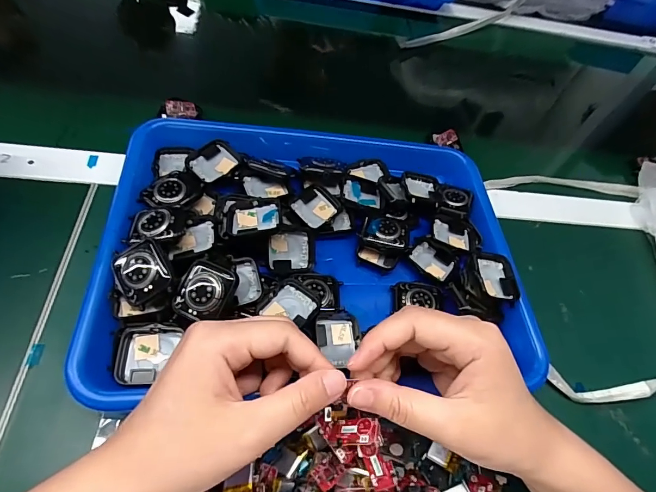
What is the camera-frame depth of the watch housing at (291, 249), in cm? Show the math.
Edge pixels: (268, 252), (314, 252)
Real size across the line of sight: about 3.7 cm
Size in the image = 314 - 268 = 46 px
Focal length: about 380 px
Depth = focal length * real size / size in the image = 380 * 3.7 / 46 = 30.6 cm
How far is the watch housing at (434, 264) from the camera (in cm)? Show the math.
Edge pixels: (412, 249), (452, 271)
Real size across the line of sight: about 4.0 cm
Size in the image = sqrt((452 - 412)^2 + (271 - 249)^2) = 46 px
Depth = focal length * real size / size in the image = 380 * 4.0 / 46 = 33.0 cm
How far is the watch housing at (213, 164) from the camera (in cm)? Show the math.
Edge pixels: (195, 174), (232, 149)
Real size across the line of sight: about 4.0 cm
Size in the image = sqrt((232 - 195)^2 + (174 - 149)^2) = 45 px
Depth = focal length * real size / size in the image = 380 * 4.0 / 45 = 33.8 cm
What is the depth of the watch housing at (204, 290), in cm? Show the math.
Edge pixels: (218, 265), (193, 321)
Real size across the line of sight: about 4.1 cm
Size in the image = sqrt((218 - 193)^2 + (321 - 265)^2) = 61 px
Depth = focal length * real size / size in the image = 380 * 4.1 / 61 = 25.5 cm
